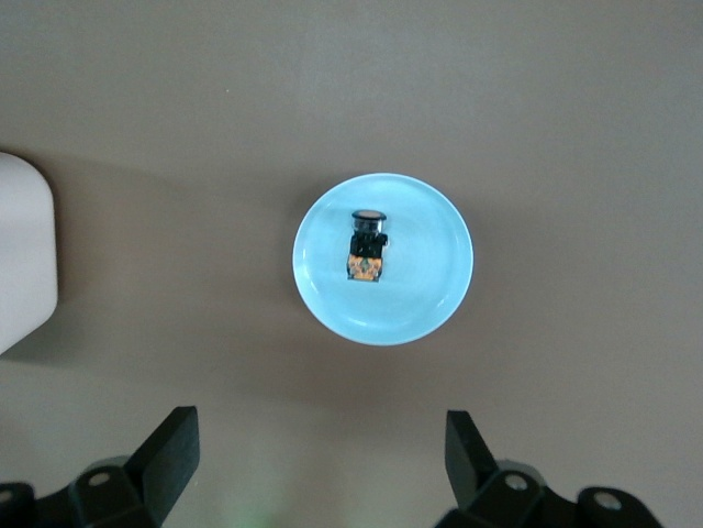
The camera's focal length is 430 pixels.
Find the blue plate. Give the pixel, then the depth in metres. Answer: x=435, y=292, 0.458 meters
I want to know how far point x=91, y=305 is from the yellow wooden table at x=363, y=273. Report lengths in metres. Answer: not in frame
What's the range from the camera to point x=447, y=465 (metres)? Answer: ~0.144 meters
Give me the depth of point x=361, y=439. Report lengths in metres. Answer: ~0.530 meters
